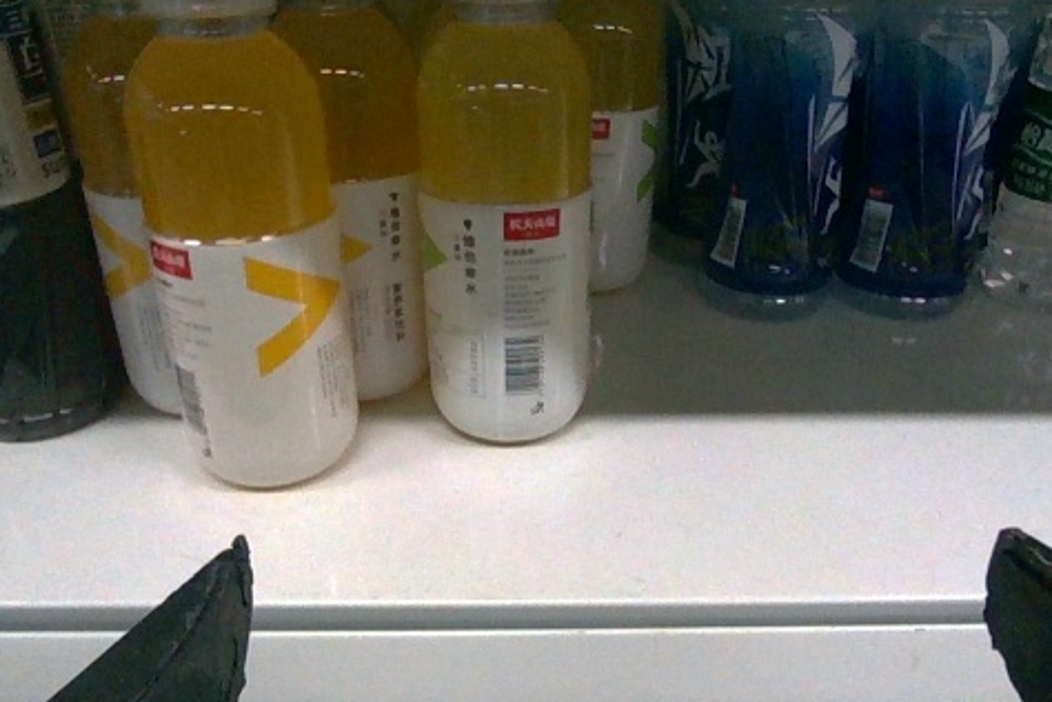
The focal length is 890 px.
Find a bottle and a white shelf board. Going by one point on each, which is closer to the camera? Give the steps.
Bottle: pixel (225, 123), depth ≈ 27.0 cm
White shelf board: pixel (766, 512), depth ≈ 32.6 cm
Compare the depths: 27.0 < 32.6
Closer to the camera: bottle
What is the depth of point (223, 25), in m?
0.267
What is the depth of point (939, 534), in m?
0.317
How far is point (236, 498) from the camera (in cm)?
32.6
